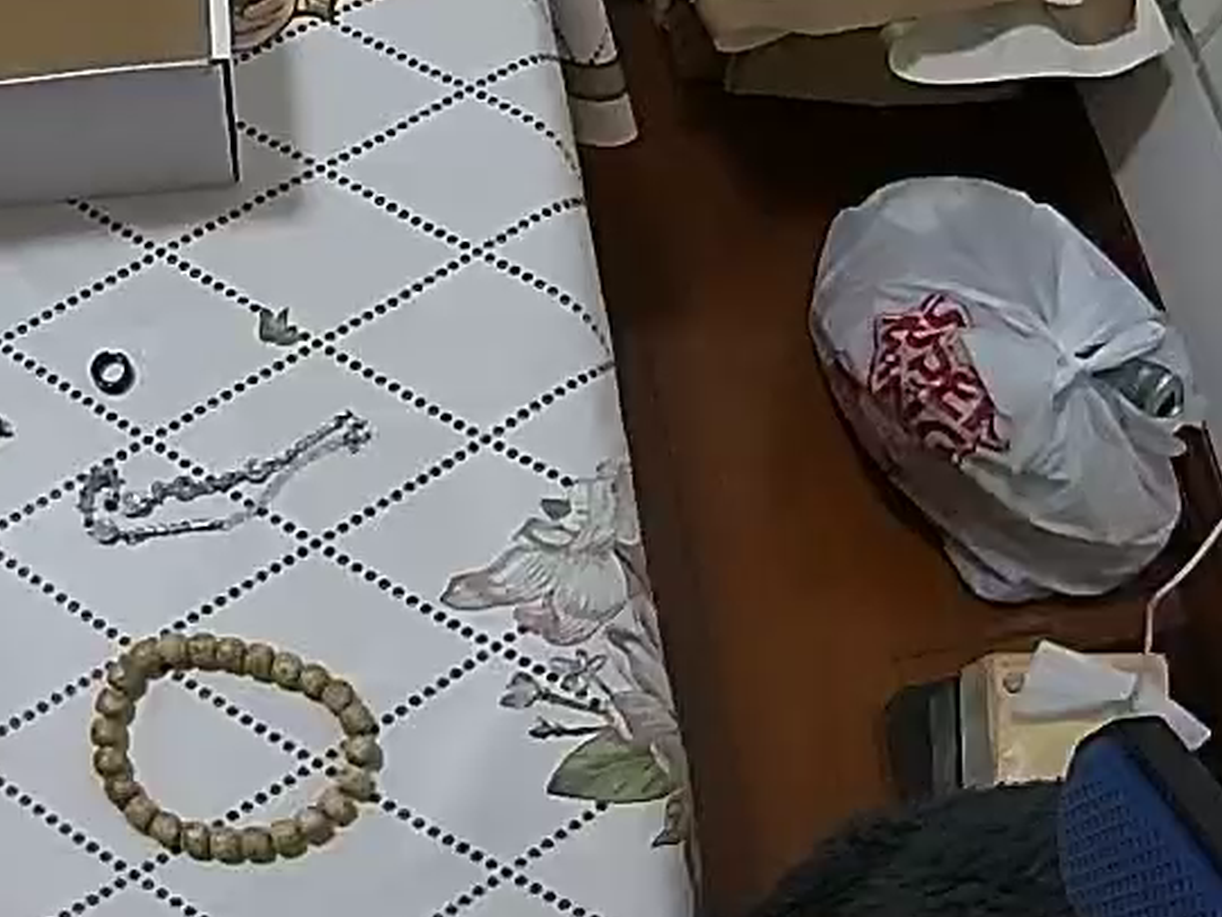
If you could just squeeze the white plastic bag located at <1008, 378> through an opening, would the jewelry located at <143, 665> make it through that same opening?
Yes
If a lid made to fit the jewelry located at <143, 665> were put over the white plastic bag located at <1008, 378>, would it be too small?
Yes
If you kept only the pixel columns with index above width / 2, would the jewelry located at <143, 665> still be visible?
No
After a horizontal flip of this frame, like a selfie preview, where would the jewelry located at <143, 665> appear: left or right?
Right
